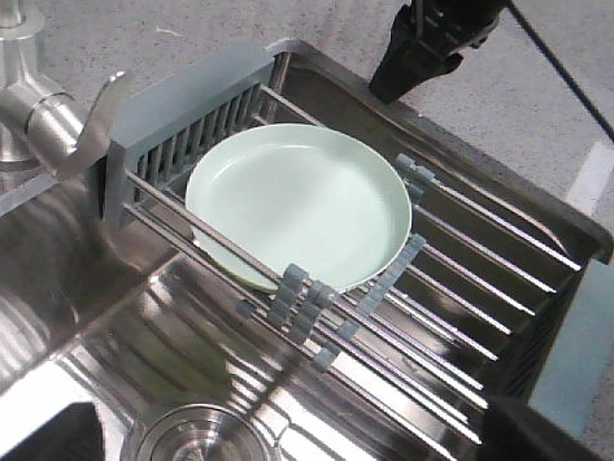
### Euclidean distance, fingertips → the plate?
17.6 inches

